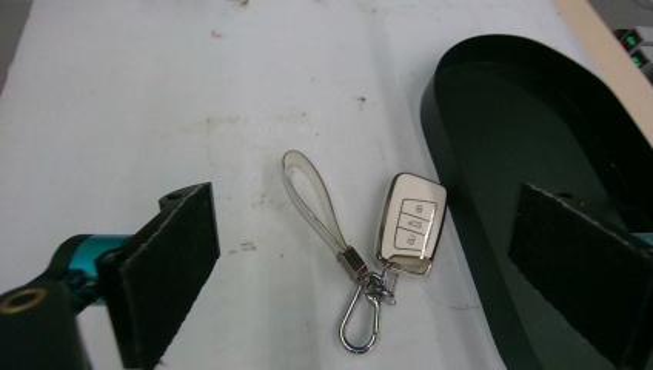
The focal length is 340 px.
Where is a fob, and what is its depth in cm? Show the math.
Pixel: (416, 202)
Endpoints: (382, 216), (439, 230)
Size in the image = √((439 − 382)² + (230 − 216)²) = 59 px
Actual size ≈ 3.7 cm
Distance from the camera = focal length × actual size ÷ size in the image = 340 × 3.7 ÷ 59 = 21.3 cm
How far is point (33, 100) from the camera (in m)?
0.231
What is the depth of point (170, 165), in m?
0.221
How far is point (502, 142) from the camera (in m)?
0.262
